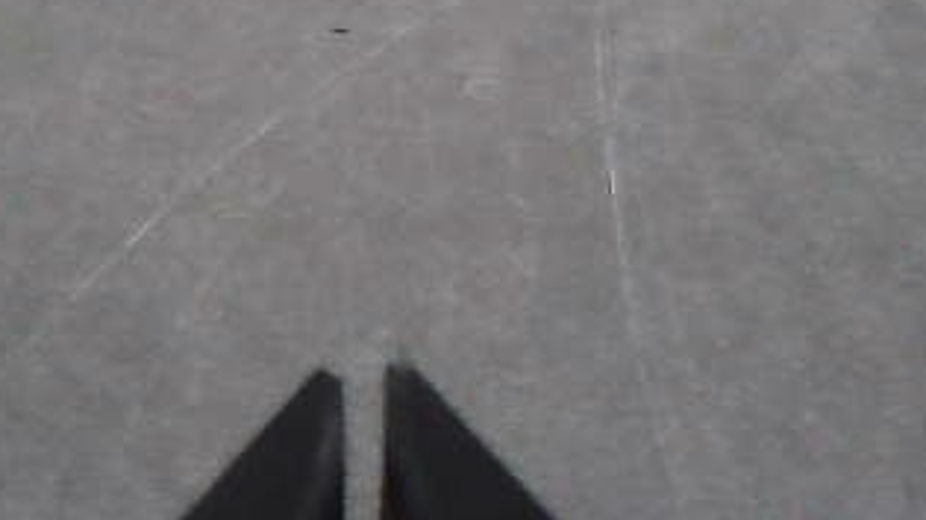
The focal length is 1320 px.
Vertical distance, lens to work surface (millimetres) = 217
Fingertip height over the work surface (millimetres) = 129
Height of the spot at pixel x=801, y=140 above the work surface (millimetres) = 0
